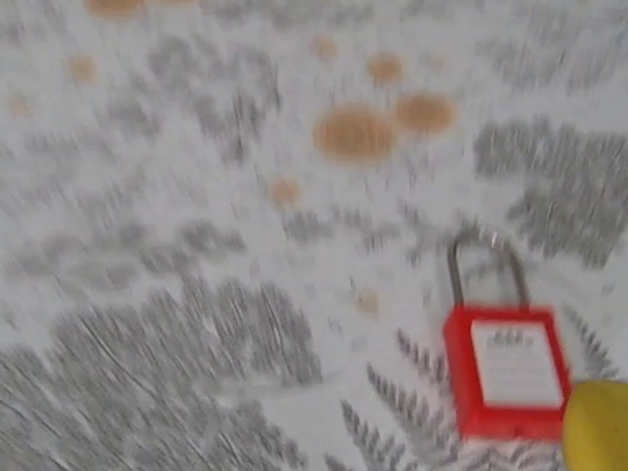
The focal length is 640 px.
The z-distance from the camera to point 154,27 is 37 centimetres.
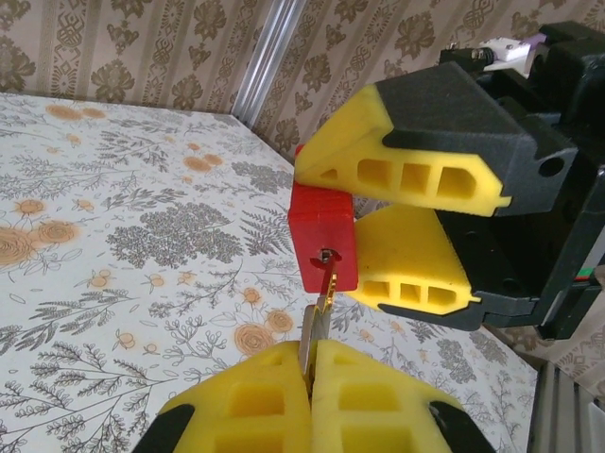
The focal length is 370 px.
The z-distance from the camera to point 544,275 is 12 centimetres.
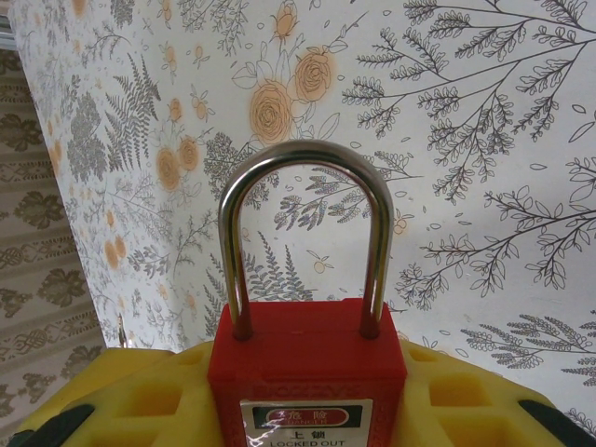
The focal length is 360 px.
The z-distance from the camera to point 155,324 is 43 centimetres.
